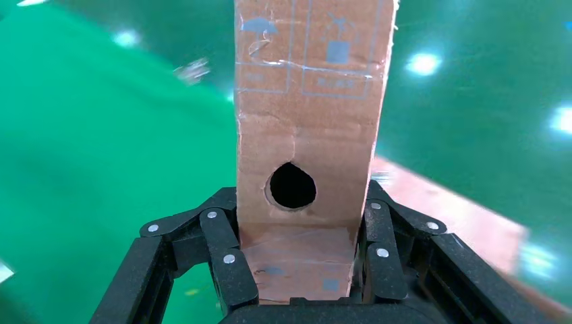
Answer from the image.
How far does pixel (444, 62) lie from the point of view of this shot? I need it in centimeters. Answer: about 62.8 centimeters
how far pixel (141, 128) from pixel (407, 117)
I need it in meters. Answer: about 0.554 meters
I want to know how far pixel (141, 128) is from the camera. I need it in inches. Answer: about 24.4 inches
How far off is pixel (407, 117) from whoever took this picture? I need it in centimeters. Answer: about 59.7 centimeters
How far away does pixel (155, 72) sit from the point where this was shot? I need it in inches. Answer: about 26.0 inches
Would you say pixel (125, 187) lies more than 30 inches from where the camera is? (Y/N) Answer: N
